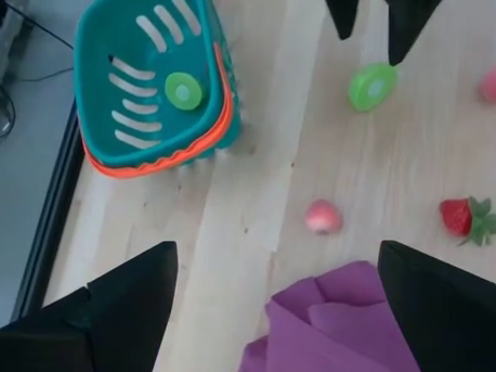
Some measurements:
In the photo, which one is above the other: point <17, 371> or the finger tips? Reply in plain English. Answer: The finger tips appear above point <17, 371> in the photo.
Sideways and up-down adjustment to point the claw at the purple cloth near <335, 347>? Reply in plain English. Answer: Along its own axes, the gripper should go toward the purple cloth near <335, 347> by 5.1 cm to the right and 13.1 cm down.
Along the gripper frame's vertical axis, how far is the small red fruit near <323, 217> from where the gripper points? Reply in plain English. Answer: The gripper's vertical error to the small red fruit near <323, 217>, expressed in its own frame, is 7.1 cm down.
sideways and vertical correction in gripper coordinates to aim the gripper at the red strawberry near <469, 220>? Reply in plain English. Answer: Aligning the claw with the red strawberry near <469, 220> in the end effector's frame takes 16.2 cm to the right and 5.4 cm down.
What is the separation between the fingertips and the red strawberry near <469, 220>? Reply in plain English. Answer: Right now, the red strawberry near <469, 220> is 23.0 cm from the gripper tips.
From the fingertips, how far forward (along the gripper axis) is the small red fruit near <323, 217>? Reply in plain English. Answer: Moving straight along its axis, the tool tip reaches the level of the small red fruit near <323, 217> after 20.0 cm.
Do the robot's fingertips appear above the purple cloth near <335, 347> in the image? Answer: Yes.
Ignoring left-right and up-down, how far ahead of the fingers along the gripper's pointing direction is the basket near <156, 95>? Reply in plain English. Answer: Ignoring sideways offset, the basket near <156, 95> is ahead of the fingertips along the gripper's axis by 37.2 cm.
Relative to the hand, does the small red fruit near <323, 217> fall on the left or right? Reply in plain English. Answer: With respect to the fingers, the small red fruit near <323, 217> is located on the right.
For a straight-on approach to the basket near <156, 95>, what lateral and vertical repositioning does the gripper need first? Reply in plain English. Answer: In the wrist camera view, aligning the jaws with the basket near <156, 95> takes a move of 13.2 cm to the left and 2.6 cm up.
